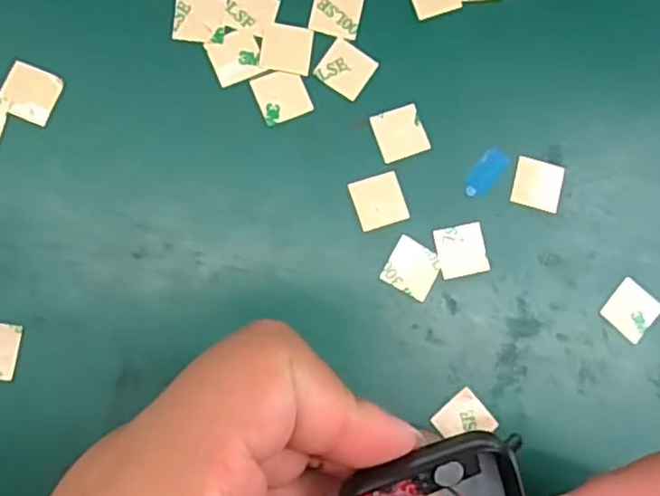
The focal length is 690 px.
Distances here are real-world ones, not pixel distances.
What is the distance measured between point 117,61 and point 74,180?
0.038m

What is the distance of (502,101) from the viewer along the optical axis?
0.222 meters

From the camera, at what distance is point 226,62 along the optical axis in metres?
0.209

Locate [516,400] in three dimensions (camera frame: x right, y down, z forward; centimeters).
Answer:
(5.7, 4.6, 21.0)

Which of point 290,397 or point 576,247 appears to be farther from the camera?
point 576,247

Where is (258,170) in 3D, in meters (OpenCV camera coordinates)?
(-0.022, -0.023, 0.208)

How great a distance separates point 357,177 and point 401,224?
0.020 metres

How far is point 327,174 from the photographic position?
211 mm

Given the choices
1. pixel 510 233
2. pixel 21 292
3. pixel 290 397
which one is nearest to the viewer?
pixel 290 397

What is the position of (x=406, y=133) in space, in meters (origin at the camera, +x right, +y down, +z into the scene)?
(0.024, -0.035, 0.215)

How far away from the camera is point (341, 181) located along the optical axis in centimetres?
21.1

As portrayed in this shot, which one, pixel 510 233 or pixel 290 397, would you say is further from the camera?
pixel 510 233

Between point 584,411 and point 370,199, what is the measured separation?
0.304ft

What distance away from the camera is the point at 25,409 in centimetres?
19.1

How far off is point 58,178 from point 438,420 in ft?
0.432

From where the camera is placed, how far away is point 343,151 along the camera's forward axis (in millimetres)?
212

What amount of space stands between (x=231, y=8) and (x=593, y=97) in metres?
0.119

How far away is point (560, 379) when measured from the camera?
0.213m

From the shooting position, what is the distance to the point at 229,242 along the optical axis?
0.204 metres

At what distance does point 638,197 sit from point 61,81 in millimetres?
183

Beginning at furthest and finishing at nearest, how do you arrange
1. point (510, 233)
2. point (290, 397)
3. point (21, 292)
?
1. point (510, 233)
2. point (21, 292)
3. point (290, 397)

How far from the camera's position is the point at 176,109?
0.677ft

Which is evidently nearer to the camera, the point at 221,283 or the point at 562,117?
the point at 221,283
